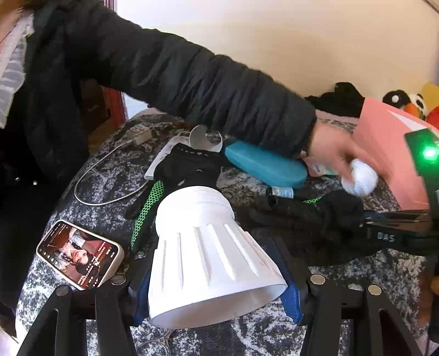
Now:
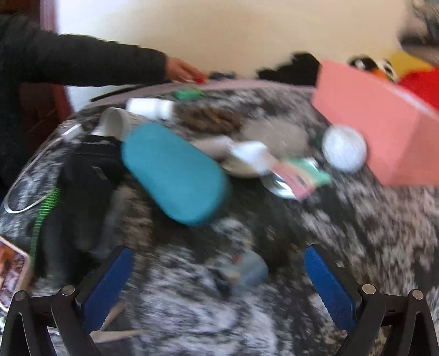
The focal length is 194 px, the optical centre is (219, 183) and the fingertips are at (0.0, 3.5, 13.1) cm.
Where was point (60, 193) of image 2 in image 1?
[163, 186]
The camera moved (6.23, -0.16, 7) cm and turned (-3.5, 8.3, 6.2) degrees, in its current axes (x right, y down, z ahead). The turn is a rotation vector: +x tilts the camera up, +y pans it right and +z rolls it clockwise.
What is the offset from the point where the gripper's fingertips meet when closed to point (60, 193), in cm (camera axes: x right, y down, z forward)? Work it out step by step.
Same point in image 1: (163, 186)
Lens distortion: too large to triangulate
Depth by eye ≈ 15.8 cm
Right of the camera ≈ -17.2 cm
Down from the camera ≈ 1.0 cm
From the fingertips = (right, down, depth) - fingertips = (-17.2, 1.0, 15.8) - (0.0, 3.5, 13.1) = (-17.2, -2.5, 2.7) cm
Between the fingers? no
